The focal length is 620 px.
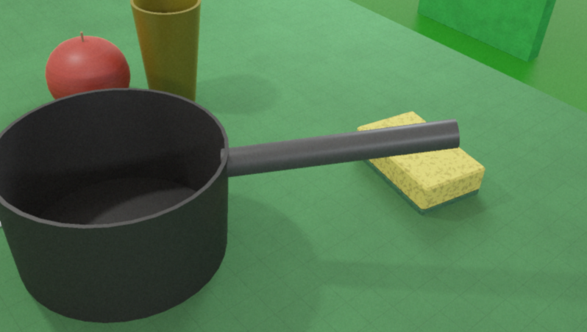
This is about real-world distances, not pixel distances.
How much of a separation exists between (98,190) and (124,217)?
4.5cm

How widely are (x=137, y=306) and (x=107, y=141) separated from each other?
0.166 meters

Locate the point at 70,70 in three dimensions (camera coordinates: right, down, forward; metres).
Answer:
(-0.215, -0.092, 0.598)

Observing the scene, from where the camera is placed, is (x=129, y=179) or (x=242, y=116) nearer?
(x=129, y=179)

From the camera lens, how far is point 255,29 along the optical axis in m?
0.836

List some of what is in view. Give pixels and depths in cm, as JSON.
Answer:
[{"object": "cup", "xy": [168, 39], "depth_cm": 60.6}, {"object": "sponge", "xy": [427, 172], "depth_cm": 55.0}, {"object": "pot", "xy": [139, 177], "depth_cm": 56.7}]

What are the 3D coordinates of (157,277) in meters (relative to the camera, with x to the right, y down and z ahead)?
(-0.094, 0.077, 0.427)

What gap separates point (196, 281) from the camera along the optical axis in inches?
18.08

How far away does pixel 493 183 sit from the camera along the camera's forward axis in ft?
1.945

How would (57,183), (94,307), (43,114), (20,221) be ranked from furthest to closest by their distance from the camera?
(57,183)
(43,114)
(94,307)
(20,221)

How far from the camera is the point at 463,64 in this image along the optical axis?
2.579ft

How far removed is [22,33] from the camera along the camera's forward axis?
31.13 inches

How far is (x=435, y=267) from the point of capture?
50.1 cm

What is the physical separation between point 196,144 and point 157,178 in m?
0.068

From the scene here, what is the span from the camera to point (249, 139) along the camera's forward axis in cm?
63.0

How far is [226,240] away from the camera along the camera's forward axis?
19.67 inches

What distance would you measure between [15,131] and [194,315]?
19.4 cm

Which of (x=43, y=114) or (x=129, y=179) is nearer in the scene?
(x=43, y=114)
